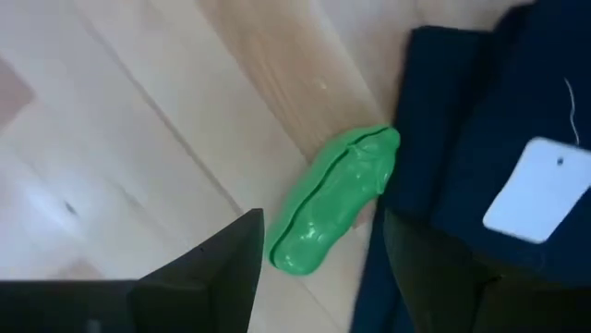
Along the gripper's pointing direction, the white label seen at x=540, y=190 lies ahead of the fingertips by 3.9 centimetres.
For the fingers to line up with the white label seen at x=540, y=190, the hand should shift 11.0 centimetres right.
